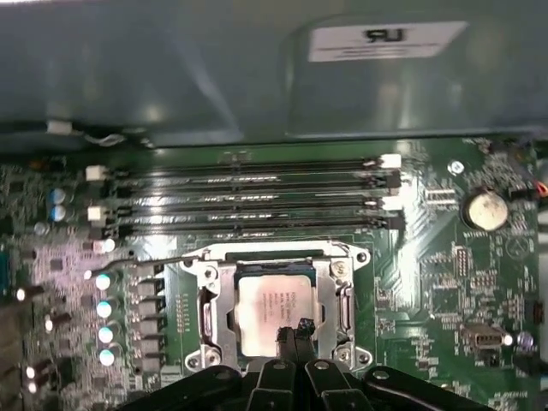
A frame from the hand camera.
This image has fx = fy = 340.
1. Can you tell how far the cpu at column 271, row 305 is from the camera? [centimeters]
About 17.8 centimeters
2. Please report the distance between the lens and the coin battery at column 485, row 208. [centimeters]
About 17.6 centimeters
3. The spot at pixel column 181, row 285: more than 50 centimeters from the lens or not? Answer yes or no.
No
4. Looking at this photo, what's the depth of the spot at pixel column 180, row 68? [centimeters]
About 8.8 centimeters
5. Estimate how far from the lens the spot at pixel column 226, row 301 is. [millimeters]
About 173 millimeters
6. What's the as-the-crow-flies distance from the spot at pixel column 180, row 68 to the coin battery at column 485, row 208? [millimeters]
About 166 millimeters
